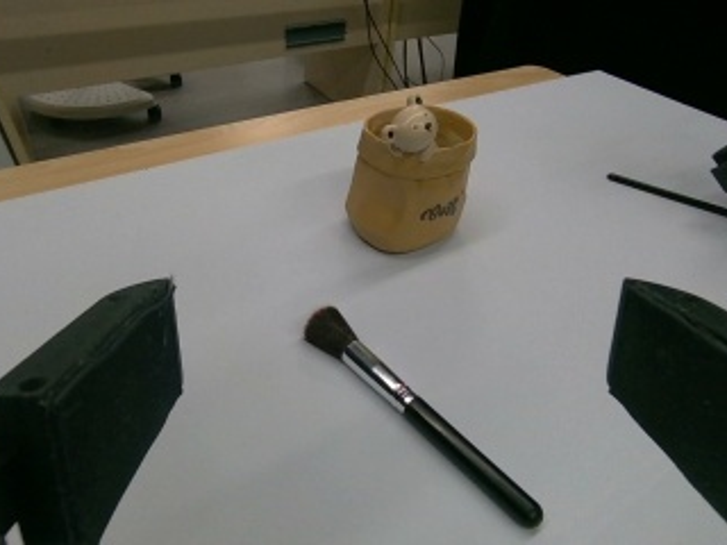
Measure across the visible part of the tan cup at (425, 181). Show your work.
True size ≈ 7.5 cm
Endpoints: (356, 167), (465, 190)
Size in the image = sqrt((465 - 356)^2 + (190 - 167)^2) = 111 px
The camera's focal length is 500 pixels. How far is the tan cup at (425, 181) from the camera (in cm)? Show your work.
Depth = focal length * true size / size in the image = 500 * 7.5 / 111 = 33.8 cm
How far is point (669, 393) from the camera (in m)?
0.08
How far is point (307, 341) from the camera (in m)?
0.28
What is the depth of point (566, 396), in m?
0.26
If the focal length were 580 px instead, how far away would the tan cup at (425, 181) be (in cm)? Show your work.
Depth = focal length * true size / size in the image = 580 * 7.5 / 111 = 39.2 cm
